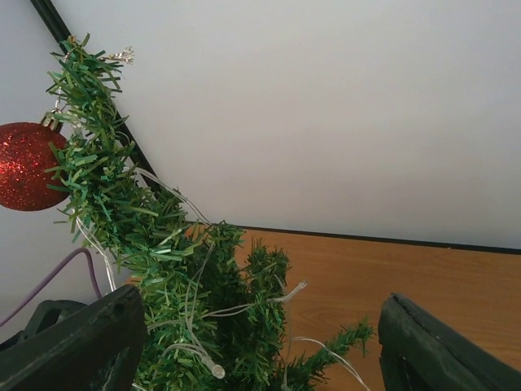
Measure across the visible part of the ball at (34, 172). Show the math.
Real size ≈ 4.8 cm
Endpoints: (34, 123), (34, 211)
Size in the image = 211 - 123 = 88 px
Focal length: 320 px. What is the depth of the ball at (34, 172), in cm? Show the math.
Distance = focal length × real size / size in the image = 320 × 4.8 / 88 = 17.5 cm
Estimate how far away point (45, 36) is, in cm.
74.4
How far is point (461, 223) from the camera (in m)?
0.554
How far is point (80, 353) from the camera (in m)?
0.064
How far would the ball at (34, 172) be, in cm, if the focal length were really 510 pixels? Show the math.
Distance = focal length × real size / size in the image = 510 × 4.8 / 88 = 27.8 cm
